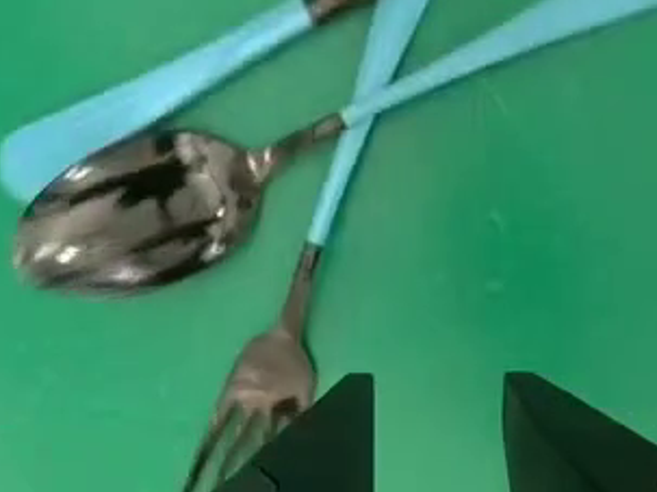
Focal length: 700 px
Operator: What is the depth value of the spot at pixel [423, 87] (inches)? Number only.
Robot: 7.2
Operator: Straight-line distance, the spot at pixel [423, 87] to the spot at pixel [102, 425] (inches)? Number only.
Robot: 5.3
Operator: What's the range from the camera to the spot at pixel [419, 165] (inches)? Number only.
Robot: 7.4
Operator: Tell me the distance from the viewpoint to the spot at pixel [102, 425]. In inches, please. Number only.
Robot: 8.4
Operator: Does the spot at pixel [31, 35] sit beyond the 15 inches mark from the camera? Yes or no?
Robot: no
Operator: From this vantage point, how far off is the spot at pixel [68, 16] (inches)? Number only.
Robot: 8.2
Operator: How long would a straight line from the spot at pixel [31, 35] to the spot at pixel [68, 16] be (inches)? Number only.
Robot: 0.5
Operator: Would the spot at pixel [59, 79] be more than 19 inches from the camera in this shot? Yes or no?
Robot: no
